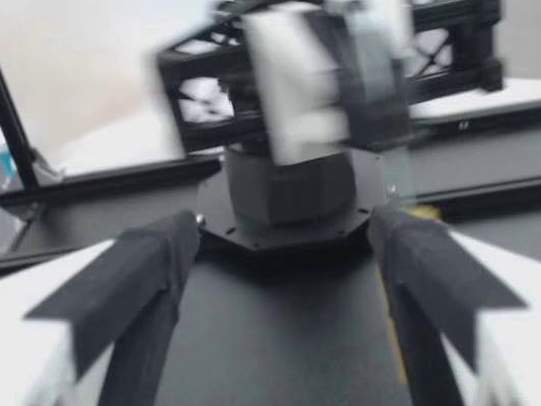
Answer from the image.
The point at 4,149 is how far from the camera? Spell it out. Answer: One hundred six centimetres
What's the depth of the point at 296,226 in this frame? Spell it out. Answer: Sixty-two centimetres
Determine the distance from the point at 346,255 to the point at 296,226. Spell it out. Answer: Six centimetres
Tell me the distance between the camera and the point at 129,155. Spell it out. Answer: Eighty-four centimetres
